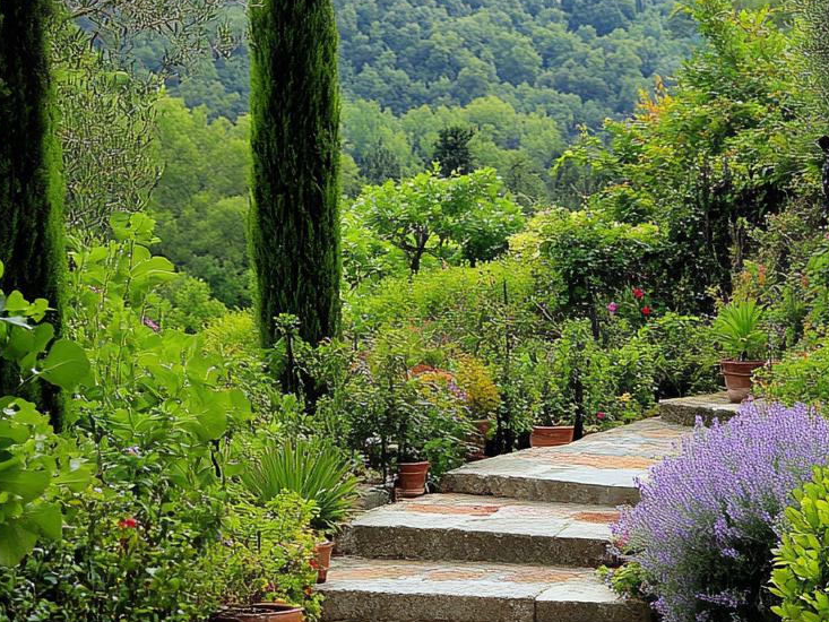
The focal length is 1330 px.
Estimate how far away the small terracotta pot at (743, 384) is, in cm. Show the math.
Opposite edges: (719, 366), (764, 366)
Actual size ≈ 31.3 cm
Apparent size = 764 - 719 = 45 px
Distance = focal length · actual size / apparent size = 1330 · 31.3 / 45 = 925.1 cm
